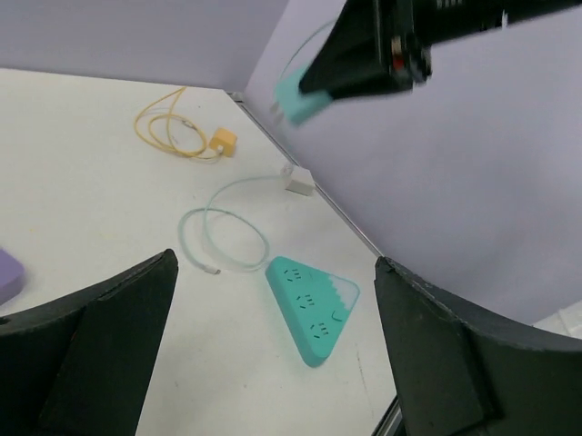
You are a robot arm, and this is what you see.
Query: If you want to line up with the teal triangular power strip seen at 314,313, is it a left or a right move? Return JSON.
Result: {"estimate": "right"}
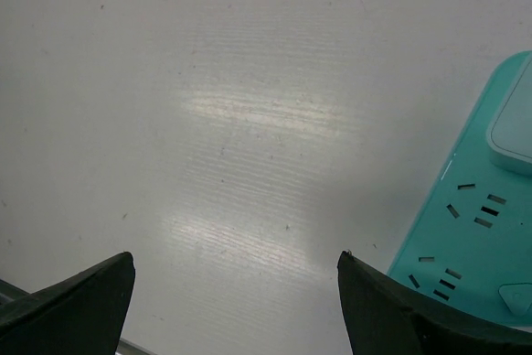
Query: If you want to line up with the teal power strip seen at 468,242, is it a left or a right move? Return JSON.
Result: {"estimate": "right"}
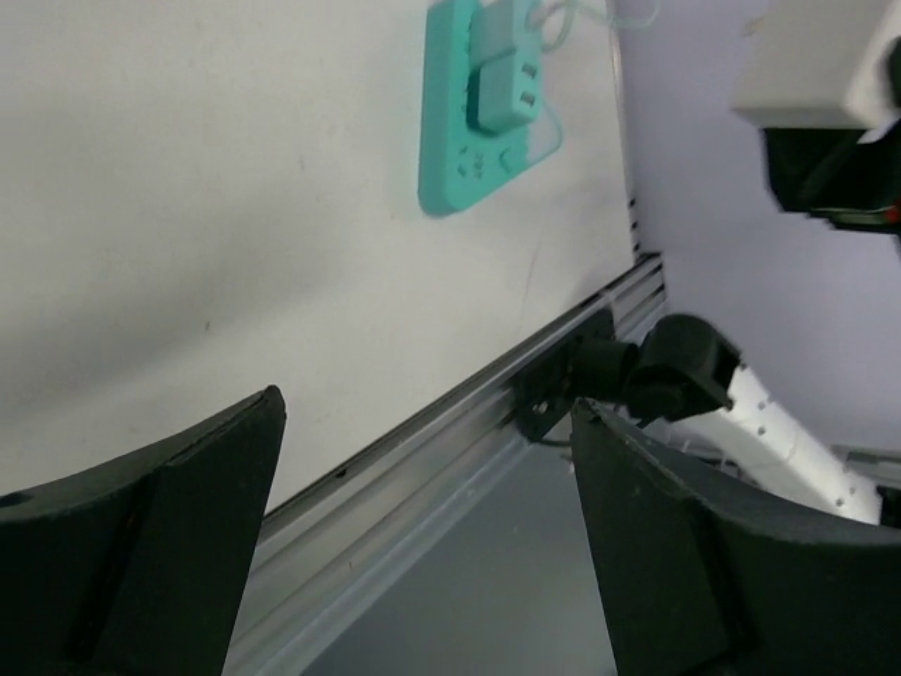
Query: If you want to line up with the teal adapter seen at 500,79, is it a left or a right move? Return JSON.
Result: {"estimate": "right"}
